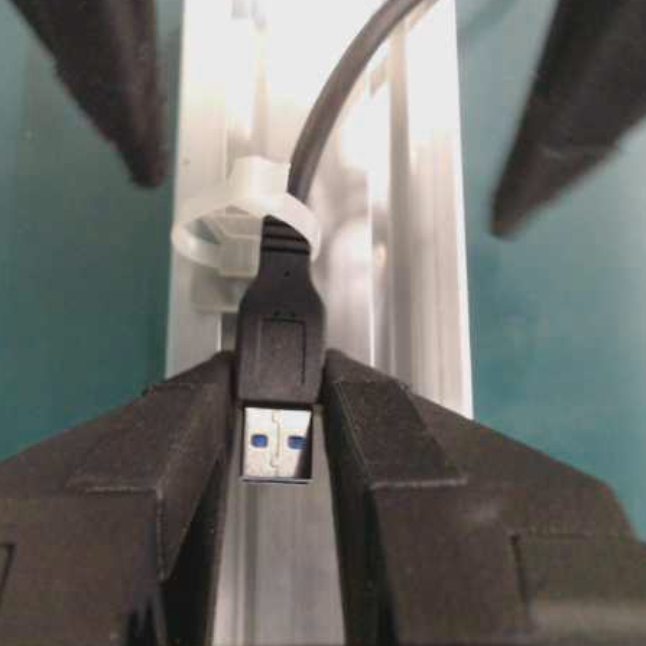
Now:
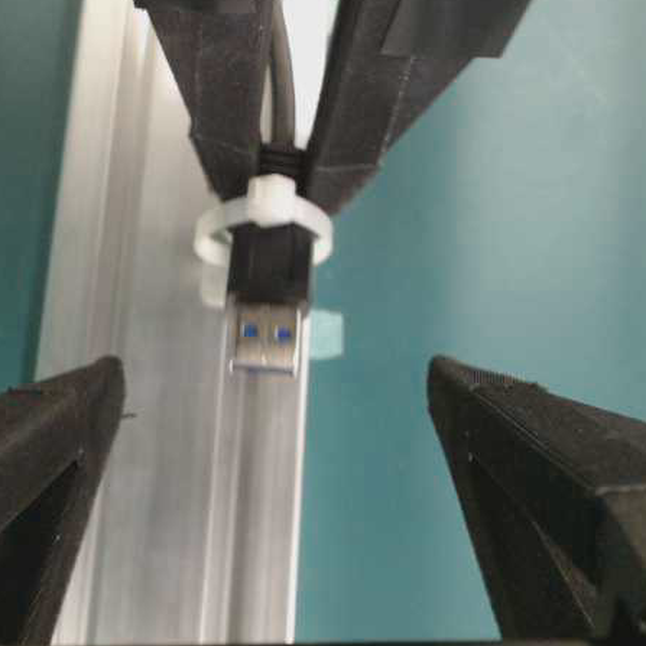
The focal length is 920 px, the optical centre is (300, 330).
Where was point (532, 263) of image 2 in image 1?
out of view
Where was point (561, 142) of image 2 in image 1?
out of view
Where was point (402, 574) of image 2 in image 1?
out of view
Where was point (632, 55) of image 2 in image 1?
out of view
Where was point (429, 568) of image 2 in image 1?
out of view
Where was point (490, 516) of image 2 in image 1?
on the gripper
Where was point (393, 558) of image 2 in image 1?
out of view
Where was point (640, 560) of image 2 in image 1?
on the gripper
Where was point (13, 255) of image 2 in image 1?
out of view
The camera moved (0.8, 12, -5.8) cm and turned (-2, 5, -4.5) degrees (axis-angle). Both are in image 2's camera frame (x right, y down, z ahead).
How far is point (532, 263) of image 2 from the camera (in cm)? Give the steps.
Match in image 1: out of view, so can't triangulate
Estimated depth ≈ 24.2 cm
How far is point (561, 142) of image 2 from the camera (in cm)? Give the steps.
Match in image 1: out of view, so can't triangulate
Estimated depth ≈ 25.2 cm
